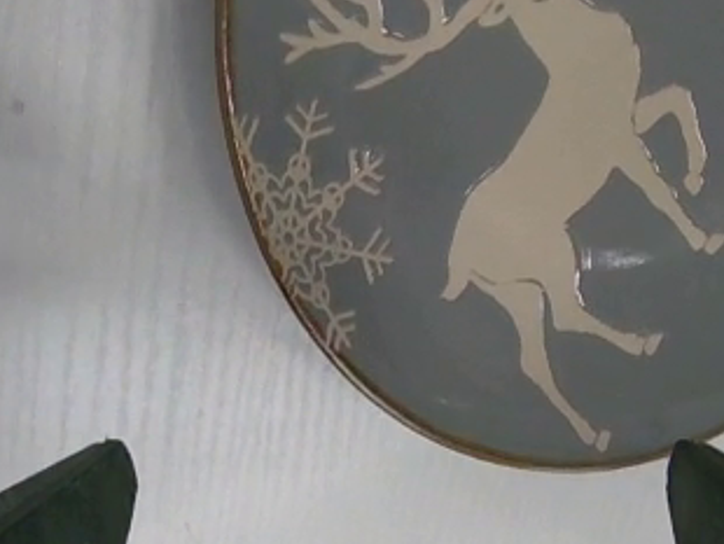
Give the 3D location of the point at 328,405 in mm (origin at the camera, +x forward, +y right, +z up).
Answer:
(221, -8, -32)

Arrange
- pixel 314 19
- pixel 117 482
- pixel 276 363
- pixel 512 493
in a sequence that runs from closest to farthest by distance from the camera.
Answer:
pixel 117 482
pixel 314 19
pixel 276 363
pixel 512 493

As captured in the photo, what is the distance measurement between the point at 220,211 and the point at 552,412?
0.095m

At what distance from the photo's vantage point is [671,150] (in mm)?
234

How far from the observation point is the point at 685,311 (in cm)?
24.3

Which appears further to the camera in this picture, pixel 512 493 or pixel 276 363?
pixel 512 493

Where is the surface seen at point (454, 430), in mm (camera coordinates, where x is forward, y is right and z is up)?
(211, 21, -37)

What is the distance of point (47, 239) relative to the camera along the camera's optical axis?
0.186 meters

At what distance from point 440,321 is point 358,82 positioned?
0.057 metres

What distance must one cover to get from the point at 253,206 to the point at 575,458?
108 mm

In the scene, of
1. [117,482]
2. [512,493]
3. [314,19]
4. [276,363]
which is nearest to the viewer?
[117,482]

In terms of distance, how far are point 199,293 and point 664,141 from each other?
122 millimetres

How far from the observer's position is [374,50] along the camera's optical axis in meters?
0.189

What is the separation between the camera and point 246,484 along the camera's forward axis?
8.60 inches

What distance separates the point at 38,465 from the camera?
0.648 ft

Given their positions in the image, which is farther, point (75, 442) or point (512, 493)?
point (512, 493)

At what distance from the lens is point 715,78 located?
0.235 metres

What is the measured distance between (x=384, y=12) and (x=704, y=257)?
11.4 cm

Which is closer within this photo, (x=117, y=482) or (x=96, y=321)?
(x=117, y=482)

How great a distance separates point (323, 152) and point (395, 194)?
2.1 cm

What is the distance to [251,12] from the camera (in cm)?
16.9

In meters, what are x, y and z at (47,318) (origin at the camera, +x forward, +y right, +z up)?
(0.190, -0.064, -0.010)

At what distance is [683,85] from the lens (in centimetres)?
23.1
